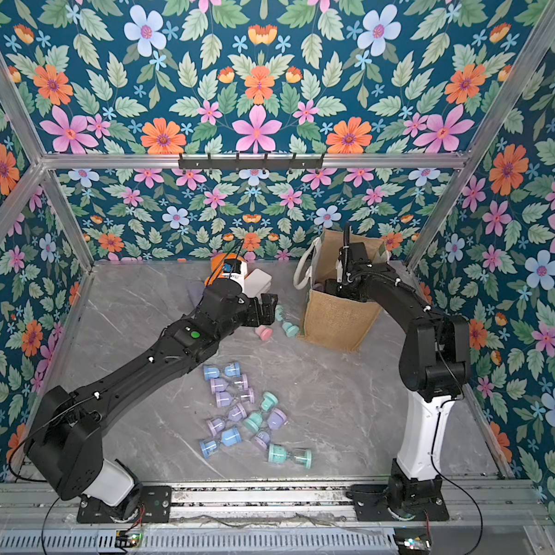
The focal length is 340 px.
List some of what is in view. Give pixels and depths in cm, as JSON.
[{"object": "teal hourglass", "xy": [269, 400], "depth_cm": 88.3}, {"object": "purple hourglass", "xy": [216, 425], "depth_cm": 83.2}, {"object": "blue hourglass", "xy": [202, 443], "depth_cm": 80.7}]
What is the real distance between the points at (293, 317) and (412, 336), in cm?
52.6
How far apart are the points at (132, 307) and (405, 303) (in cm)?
80.9
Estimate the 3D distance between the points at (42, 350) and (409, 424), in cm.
97.0
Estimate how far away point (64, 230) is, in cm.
111.4
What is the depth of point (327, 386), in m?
0.933
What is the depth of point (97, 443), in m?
0.428
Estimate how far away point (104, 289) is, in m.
1.172
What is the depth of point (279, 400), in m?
0.895
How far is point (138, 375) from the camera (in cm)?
49.7
